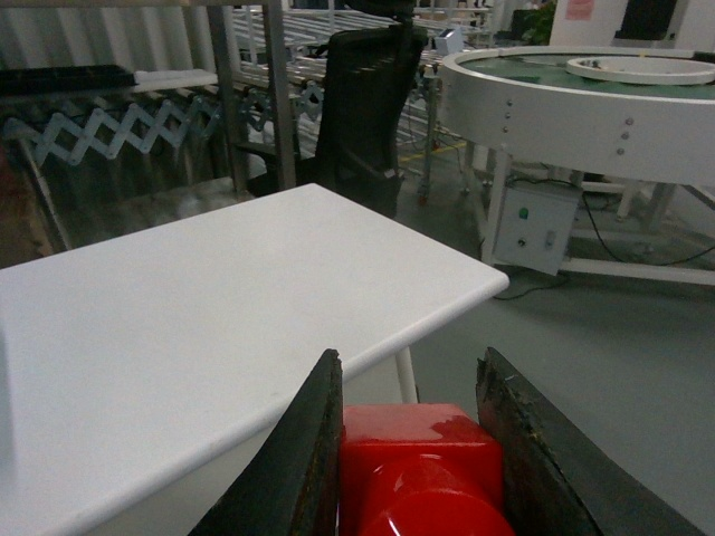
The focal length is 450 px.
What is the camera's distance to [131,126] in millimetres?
1577

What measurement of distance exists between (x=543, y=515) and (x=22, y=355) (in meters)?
0.593

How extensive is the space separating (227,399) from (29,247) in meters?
0.947

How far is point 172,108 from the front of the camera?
1.622 meters

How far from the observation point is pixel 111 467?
374 mm

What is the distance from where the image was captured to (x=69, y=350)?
19.86 inches

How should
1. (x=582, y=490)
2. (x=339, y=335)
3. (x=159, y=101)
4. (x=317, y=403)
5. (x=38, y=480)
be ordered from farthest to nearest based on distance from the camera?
(x=159, y=101) → (x=339, y=335) → (x=38, y=480) → (x=317, y=403) → (x=582, y=490)

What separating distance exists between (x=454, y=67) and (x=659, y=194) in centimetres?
108.3

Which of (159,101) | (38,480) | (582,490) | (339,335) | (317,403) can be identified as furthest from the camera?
(159,101)

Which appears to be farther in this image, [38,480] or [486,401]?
[38,480]

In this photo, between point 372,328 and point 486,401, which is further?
point 372,328

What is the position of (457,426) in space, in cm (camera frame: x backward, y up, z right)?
(-8.6, -2.8, 1.8)

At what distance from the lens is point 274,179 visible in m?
1.529

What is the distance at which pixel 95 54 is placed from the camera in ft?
6.439

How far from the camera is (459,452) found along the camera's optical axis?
79 millimetres

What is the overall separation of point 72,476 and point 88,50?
2166mm

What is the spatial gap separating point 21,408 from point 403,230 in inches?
21.50

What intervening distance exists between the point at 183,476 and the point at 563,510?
0.395 m

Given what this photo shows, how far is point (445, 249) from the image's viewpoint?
2.268 ft

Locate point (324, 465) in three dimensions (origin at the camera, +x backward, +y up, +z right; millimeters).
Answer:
(-71, -29, -6)

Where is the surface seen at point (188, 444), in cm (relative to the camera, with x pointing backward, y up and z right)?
(-39.2, -14.5, -15.3)

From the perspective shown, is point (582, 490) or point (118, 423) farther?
point (118, 423)

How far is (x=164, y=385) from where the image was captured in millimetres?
454
